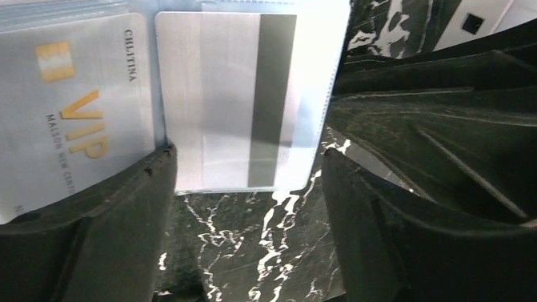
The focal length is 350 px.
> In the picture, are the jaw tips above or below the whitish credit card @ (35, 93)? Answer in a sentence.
The jaw tips appear below the whitish credit card @ (35, 93) in the picture.
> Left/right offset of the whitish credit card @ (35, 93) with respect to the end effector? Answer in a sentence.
For the fingers to line up with the whitish credit card @ (35, 93), the hand should shift 65 mm to the left.
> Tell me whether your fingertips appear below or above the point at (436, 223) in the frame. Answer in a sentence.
The fingertips appear above the point at (436, 223) in the frame.
